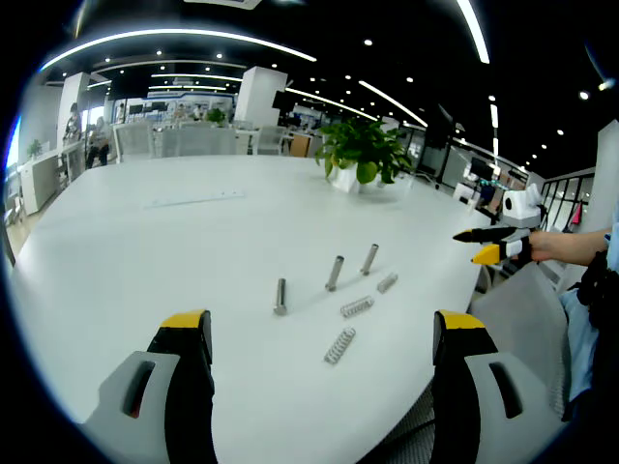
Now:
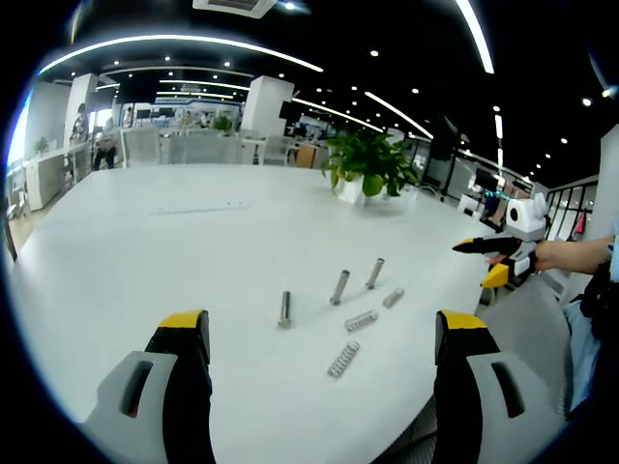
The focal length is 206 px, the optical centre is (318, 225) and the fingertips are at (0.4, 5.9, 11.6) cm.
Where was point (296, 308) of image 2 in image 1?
[291, 295]
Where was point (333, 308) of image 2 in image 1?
[328, 294]
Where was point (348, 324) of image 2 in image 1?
[344, 310]
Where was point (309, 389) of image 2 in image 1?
[306, 376]
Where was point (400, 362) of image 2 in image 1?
[397, 349]
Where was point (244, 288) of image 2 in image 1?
[239, 277]
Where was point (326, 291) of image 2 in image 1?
[321, 278]
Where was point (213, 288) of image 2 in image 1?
[209, 279]
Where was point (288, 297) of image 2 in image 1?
[284, 284]
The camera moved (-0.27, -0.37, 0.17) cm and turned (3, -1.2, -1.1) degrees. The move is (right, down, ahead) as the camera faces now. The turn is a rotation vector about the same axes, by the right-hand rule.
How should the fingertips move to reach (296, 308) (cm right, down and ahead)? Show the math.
Same point in image 1: (291, 295)
Lens distortion: small
With the camera's turn undone = (291, 295) rotated by (-3, 1.2, 1.1) degrees = (293, 307)
Disparity in x = 293 - 296 = -3 px, too small to triangulate
Depth ≈ 26.5 cm
Right of the camera ≈ -3.1 cm
Down from the camera ≈ 11.4 cm
From the fingertips = (right, down, depth) - fingertips = (-3.1, 11.4, 26.5) - (0.4, 5.9, 11.6) = (-3.5, 5.5, 14.9) cm
Would closing now pinch that exact spot? no
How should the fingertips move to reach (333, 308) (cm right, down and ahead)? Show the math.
Same point in image 1: (328, 294)
Lens distortion: small
With the camera's turn undone = (328, 294) rotated by (-3, 1.2, 1.1) degrees = (331, 307)
Disparity in x = 331 - 333 = -2 px, too small to triangulate
Depth ≈ 27.9 cm
Right of the camera ≈ 2.1 cm
Down from the camera ≈ 12.1 cm
From the fingertips = (right, down, depth) - fingertips = (2.1, 12.1, 27.9) - (0.4, 5.9, 11.6) = (1.7, 6.2, 16.3) cm
Would closing now pinch that exact spot? no
